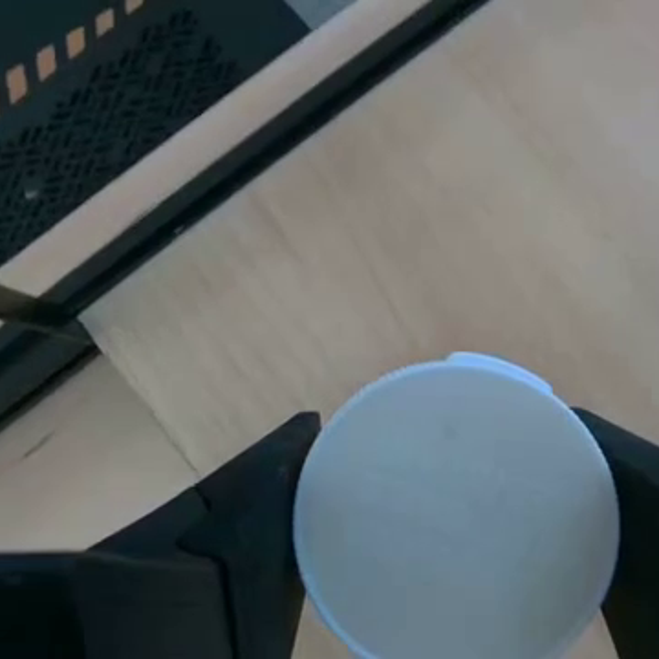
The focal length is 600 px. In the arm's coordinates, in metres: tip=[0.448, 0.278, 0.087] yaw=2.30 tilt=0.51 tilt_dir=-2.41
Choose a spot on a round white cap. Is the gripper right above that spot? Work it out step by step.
Round white cap: at (454, 507)
Where the gripper would land: (437, 439)
Offset right in the picture ≈ 0.000 m
Offset up in the picture ≈ -0.009 m
Picture right, in the arm's axes = (cos(yaw), sin(yaw)) = (cos(2.30), sin(2.30)) = (-0.666, 0.746)
Picture up, in the arm's axes = (-sin(yaw), cos(yaw)) = (-0.746, -0.666)
Move = offset right · picture right + offset up · picture up = 0.000 · (-0.666, 0.746) + (-0.009) · (-0.746, -0.666) = (0.007, 0.006) m
Goal = tip + move = (0.448, 0.278) + (0.007, 0.006) = (0.455, 0.284) m
Distance to move = √(0.007² + 0.006²) = 0.009 m
Lined up (within 0.02 m)? 0.009 < 0.02, so yes
